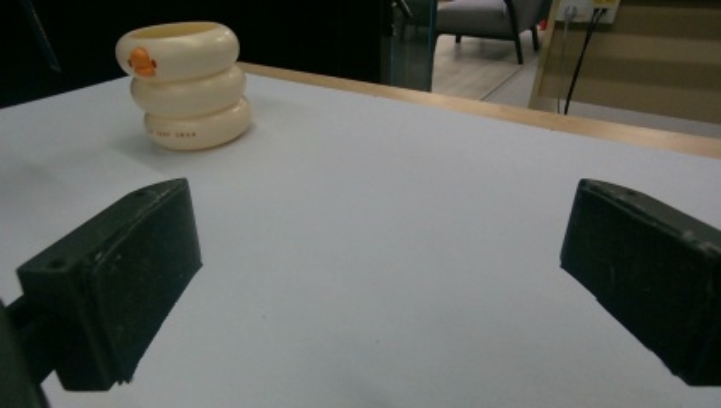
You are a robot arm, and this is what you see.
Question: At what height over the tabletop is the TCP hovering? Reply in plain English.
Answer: The tips are 0.083 m up.

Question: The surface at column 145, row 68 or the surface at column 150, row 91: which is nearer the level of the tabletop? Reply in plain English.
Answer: The surface at column 150, row 91 is lower.

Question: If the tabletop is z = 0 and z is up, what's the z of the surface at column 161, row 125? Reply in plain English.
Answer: Its height is 0.029 m.

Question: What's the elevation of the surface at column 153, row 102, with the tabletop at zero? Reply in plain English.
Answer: Its height is 0.050 m.

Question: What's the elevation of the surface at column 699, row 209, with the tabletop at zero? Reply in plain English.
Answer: It's 0.000 m up.

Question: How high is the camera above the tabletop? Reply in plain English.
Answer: It's 0.153 m up.

